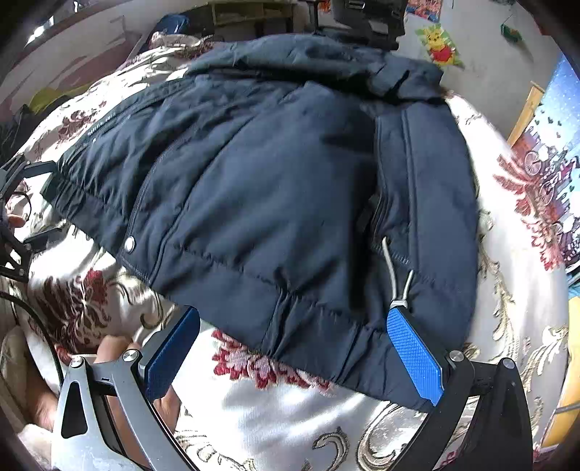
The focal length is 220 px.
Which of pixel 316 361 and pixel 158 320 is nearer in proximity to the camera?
pixel 316 361

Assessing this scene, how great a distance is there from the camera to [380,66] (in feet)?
0.851

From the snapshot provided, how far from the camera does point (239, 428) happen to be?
0.365 ft

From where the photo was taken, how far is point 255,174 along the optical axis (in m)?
0.149

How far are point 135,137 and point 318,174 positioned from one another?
200 mm

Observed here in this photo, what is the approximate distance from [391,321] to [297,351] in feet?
0.187

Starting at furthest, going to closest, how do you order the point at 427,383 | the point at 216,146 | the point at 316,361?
the point at 216,146, the point at 316,361, the point at 427,383

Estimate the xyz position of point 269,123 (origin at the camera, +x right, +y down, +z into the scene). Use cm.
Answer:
(-2.0, -10.8, 17.8)

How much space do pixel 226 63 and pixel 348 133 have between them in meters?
0.276

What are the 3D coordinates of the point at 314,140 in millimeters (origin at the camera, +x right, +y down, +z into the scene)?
(17, -79, 157)

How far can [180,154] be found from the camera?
173 mm

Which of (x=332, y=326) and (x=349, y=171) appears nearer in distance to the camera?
(x=332, y=326)

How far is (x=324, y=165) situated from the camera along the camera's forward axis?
0.486 ft

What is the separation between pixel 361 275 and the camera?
0.450ft

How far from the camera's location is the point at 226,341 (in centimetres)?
13.7

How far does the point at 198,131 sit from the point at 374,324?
0.748 ft

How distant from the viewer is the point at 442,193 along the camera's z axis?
0.155 metres

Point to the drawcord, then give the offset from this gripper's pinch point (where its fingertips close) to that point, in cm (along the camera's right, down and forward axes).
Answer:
(393, 277), offset (6.5, -1.5, 0.5)
